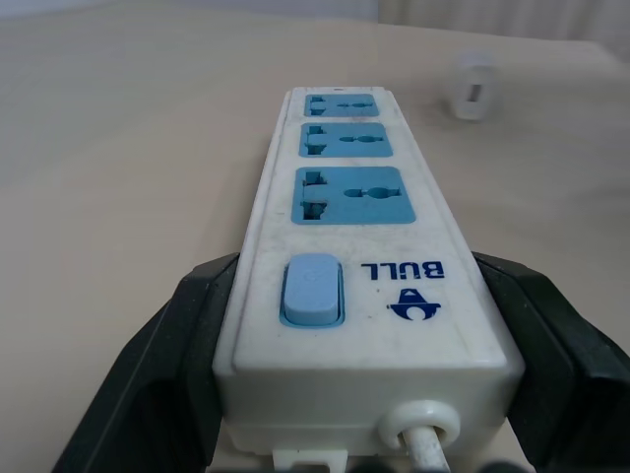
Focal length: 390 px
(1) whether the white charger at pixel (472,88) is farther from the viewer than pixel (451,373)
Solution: yes
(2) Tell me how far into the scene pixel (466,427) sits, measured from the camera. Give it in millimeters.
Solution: around 76 millimeters
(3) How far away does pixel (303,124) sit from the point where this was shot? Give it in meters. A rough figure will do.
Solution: around 0.17 meters
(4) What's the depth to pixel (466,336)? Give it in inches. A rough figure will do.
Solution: around 3 inches
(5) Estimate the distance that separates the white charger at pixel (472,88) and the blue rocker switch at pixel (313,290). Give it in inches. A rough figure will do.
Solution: around 9 inches
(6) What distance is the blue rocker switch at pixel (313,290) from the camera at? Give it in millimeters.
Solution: around 77 millimeters
